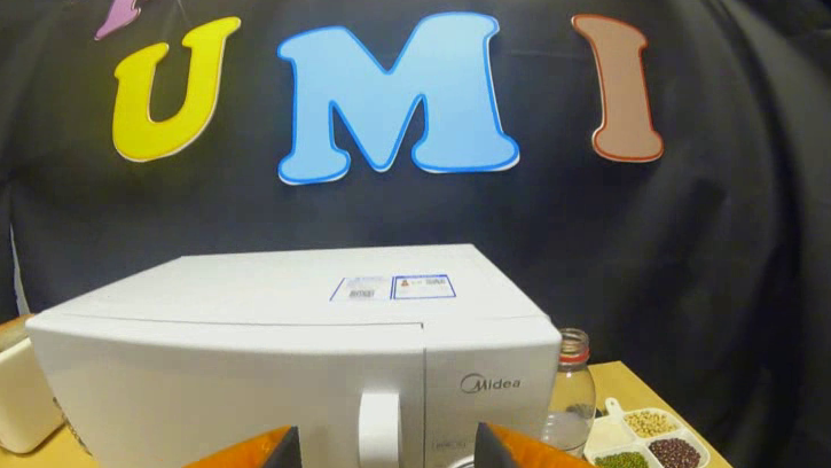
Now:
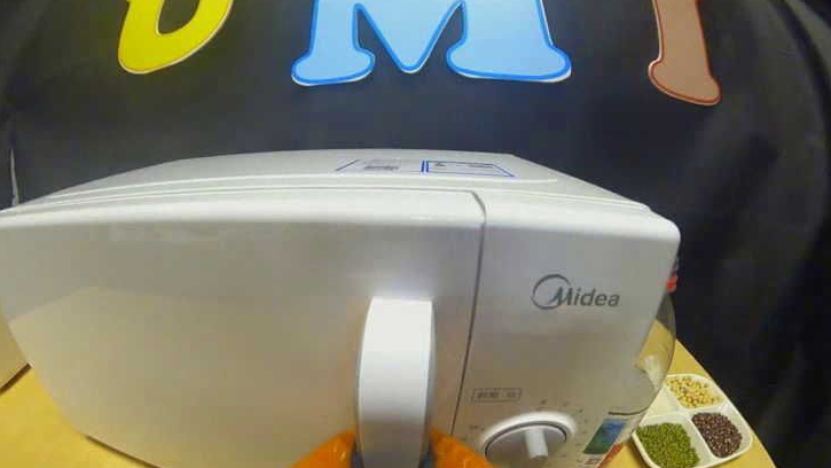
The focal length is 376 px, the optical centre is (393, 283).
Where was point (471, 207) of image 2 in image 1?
[418, 336]
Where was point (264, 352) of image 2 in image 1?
[303, 424]
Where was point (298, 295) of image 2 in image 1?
[326, 389]
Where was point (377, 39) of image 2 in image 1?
[351, 138]
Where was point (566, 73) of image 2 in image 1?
[515, 160]
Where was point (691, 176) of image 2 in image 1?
[638, 231]
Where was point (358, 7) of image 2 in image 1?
[332, 104]
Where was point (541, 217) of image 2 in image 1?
[465, 338]
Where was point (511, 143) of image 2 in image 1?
[472, 226]
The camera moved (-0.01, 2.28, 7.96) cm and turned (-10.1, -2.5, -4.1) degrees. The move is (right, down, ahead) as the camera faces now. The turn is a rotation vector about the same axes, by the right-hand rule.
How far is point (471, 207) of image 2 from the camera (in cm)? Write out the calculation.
Same point in image 1: (418, 336)
Lens distortion: too large to triangulate
Depth by eye ~ 10.1 cm
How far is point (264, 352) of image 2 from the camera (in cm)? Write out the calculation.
Same point in image 1: (303, 424)
Lens distortion: too large to triangulate
Depth by eye ~ 12.7 cm
